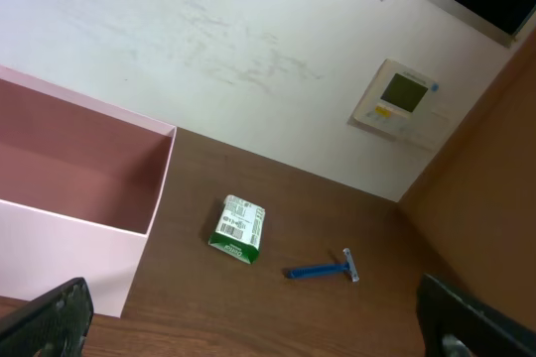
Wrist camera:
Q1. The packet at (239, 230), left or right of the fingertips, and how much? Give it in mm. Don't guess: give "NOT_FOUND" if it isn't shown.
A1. Left 8mm.

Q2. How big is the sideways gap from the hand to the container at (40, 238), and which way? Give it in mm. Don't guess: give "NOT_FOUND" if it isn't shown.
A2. Left 135mm.

